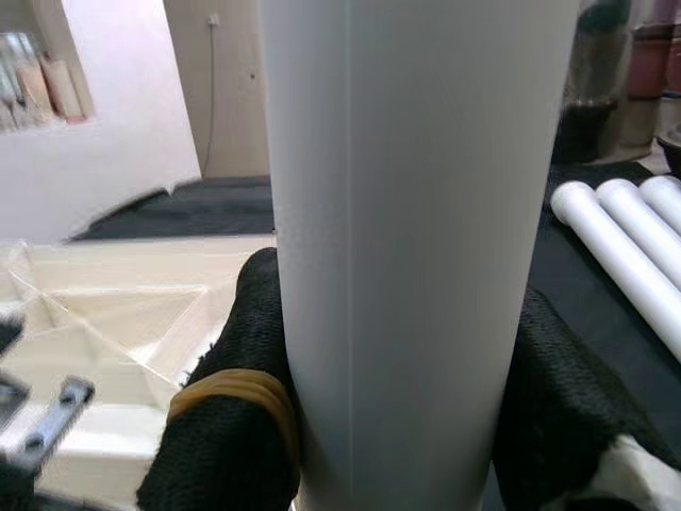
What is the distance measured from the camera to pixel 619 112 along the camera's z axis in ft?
2.478

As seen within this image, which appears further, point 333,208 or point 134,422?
point 134,422

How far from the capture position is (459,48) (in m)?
0.049

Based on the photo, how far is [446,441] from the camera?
0.060 m

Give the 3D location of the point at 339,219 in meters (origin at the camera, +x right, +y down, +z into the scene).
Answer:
(0.000, -0.004, 0.056)

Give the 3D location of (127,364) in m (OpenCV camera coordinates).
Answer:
(-0.152, 0.080, 0.303)

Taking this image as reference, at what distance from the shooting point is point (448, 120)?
0.052 meters

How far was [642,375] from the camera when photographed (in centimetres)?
29.2

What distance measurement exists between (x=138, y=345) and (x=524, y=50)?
399mm

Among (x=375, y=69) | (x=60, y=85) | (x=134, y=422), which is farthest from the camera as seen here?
(x=60, y=85)

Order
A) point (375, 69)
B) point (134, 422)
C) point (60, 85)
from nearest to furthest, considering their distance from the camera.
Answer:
point (375, 69), point (134, 422), point (60, 85)

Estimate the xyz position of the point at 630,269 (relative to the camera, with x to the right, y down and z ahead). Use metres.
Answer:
(0.258, 0.017, 0.383)

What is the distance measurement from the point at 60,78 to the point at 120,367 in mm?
1083

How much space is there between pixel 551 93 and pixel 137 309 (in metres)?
0.407

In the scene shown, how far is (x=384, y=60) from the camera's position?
0.050 m

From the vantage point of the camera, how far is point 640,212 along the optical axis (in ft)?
1.534

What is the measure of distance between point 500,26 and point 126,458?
0.765 feet

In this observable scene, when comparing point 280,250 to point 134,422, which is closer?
point 280,250

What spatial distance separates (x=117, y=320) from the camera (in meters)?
0.389

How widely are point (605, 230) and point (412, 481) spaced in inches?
18.67

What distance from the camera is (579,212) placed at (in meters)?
0.496

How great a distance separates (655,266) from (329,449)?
0.422 meters

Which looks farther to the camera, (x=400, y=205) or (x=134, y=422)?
(x=134, y=422)
